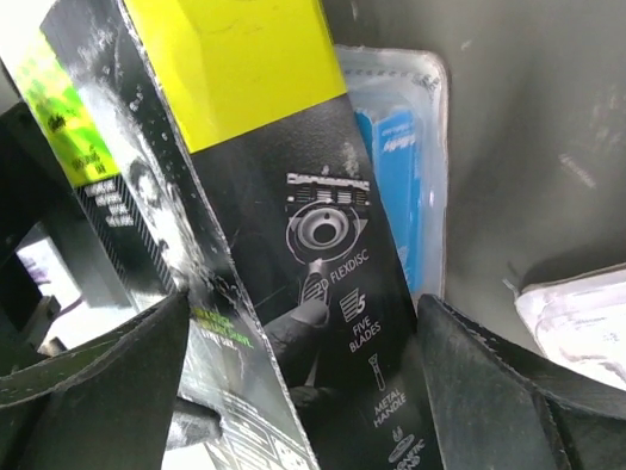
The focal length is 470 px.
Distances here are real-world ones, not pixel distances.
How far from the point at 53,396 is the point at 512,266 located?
0.12m

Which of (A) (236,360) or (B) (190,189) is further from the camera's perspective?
(A) (236,360)

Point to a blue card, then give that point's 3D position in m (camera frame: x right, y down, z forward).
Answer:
[404, 178], at (0.028, -0.017, 0.141)

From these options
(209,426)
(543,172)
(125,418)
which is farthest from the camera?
(209,426)

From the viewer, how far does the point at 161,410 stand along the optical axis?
0.392 feet

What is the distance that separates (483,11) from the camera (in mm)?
113

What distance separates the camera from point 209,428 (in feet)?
0.52

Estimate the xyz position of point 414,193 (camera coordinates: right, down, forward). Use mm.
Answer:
(31, -13, 146)

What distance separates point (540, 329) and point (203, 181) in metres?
0.11

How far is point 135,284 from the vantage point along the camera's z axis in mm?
169

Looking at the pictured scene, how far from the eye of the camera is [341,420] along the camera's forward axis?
0.13m

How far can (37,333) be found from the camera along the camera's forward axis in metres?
0.20

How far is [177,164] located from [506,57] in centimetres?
8.3

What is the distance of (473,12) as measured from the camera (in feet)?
0.38

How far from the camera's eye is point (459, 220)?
145 millimetres

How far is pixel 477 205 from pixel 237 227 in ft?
0.24

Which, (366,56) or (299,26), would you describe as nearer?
(299,26)

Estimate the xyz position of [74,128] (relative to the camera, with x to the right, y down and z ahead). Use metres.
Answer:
(-0.072, -0.032, 0.141)
